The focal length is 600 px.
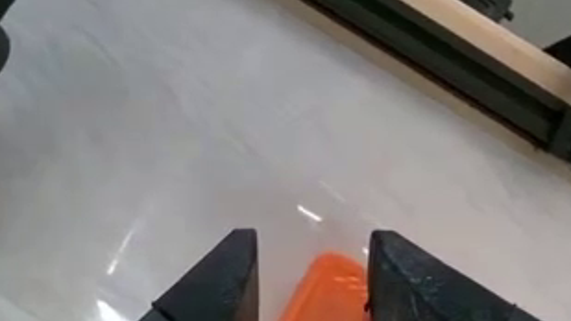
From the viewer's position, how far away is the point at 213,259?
91mm

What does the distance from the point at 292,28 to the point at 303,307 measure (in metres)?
0.134

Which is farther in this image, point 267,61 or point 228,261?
point 267,61

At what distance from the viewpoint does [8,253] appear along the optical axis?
278mm

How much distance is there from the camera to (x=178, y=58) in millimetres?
291

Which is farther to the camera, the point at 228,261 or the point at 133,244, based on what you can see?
the point at 133,244

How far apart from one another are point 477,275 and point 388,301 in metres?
0.214

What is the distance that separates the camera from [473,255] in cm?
29.2

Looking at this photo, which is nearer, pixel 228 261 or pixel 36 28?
pixel 228 261

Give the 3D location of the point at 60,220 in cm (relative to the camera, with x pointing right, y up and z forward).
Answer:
(-10.7, -2.8, 28.1)

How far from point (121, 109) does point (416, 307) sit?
23.0 centimetres

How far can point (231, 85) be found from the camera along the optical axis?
0.291 m

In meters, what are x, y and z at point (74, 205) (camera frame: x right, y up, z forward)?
(-0.100, -0.021, 0.282)

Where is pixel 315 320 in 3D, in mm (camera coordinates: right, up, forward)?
(13, -75, 282)

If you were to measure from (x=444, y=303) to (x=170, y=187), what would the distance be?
0.221 meters

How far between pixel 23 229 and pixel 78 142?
4.8cm

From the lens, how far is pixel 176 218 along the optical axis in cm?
28.5

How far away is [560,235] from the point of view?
11.65 inches

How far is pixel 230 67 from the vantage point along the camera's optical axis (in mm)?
292

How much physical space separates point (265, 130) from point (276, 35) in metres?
0.047

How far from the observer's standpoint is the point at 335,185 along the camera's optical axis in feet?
0.954
